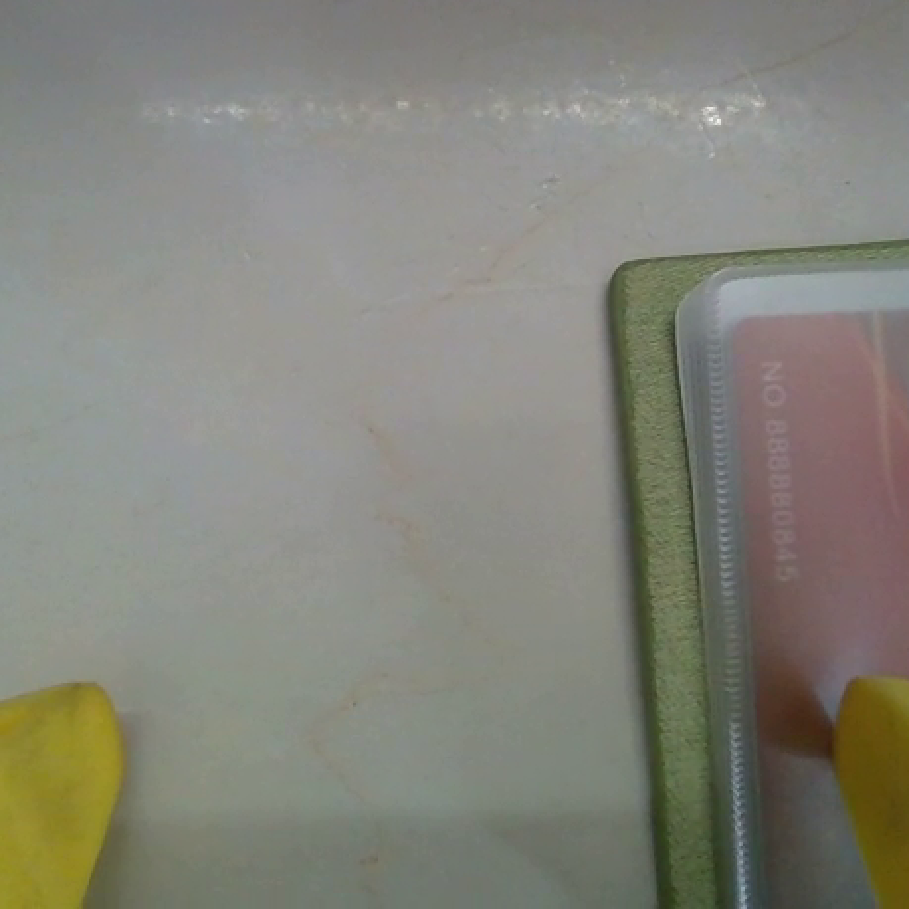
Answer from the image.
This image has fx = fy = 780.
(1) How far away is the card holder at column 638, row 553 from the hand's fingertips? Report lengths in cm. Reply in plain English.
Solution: The gap from the gripper tips to the card holder at column 638, row 553 is around 3.1 centimetres.
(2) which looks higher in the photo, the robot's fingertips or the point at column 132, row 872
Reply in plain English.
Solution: The robot's fingertips are higher in the photo.
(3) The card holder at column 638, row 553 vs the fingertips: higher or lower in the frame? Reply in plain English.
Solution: In the frame, the card holder at column 638, row 553 appears higher than the fingertips.
